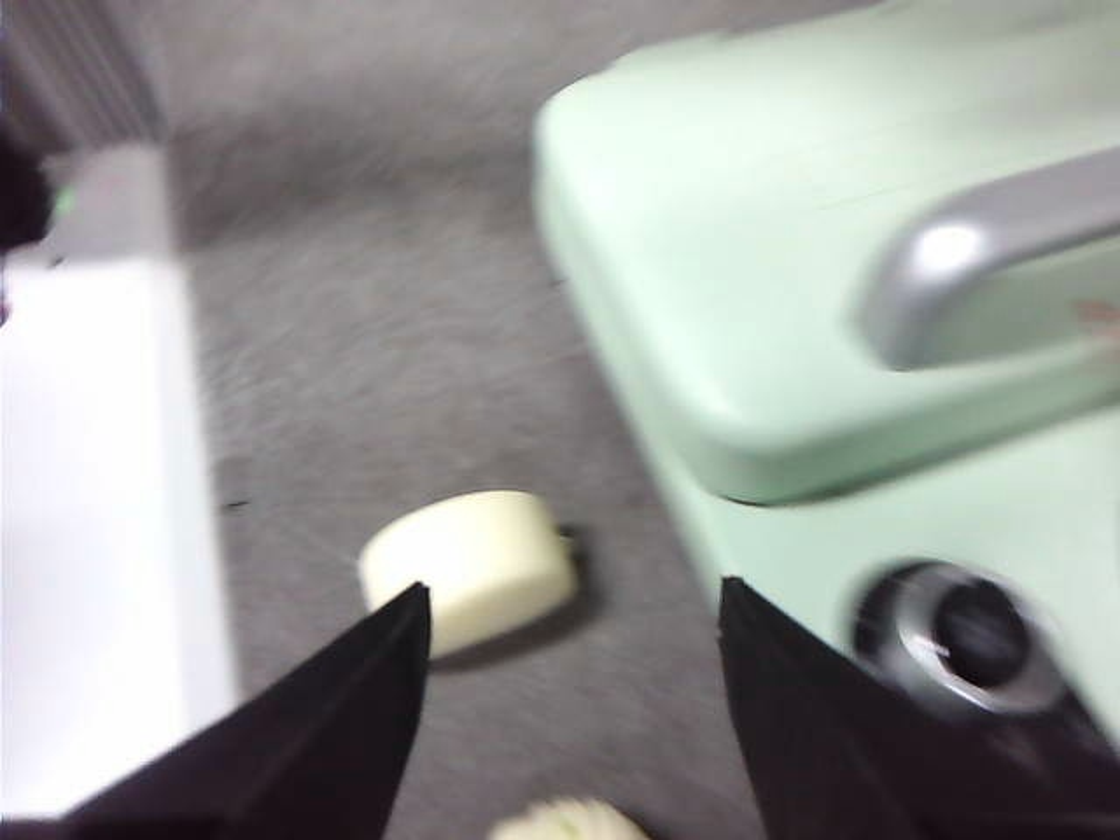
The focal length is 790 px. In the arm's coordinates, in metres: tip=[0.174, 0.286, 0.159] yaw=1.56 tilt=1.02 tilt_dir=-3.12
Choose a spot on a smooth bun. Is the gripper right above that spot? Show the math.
Smooth bun: pixel (469, 567)
Spot straight below the gripper: (597, 798)
Gap right in the image ≈ -0.036 m
Gap up in the image ≈ 0.054 m
Image right, in the arm's axes = (cos(yaw), sin(yaw)) = (cos(1.56), sin(1.56)) = (0.011, 1.000)
Image up, in the arm's axes = (-sin(yaw), cos(yaw)) = (-1.000, 0.011)
Move = gap right × image right + gap up × image up = -0.036 × (0.011, 1.000) + 0.054 × (-1.000, 0.011) = (-0.054, -0.035) m
Target = tip + move = (0.174, 0.286) + (-0.054, -0.035) = (0.120, 0.251) m
Length of the move = √((-0.054)² + (-0.035)²) = 0.064 m
Lined up (within 0.02 m)? 0.064 ≥ 0.02, so no
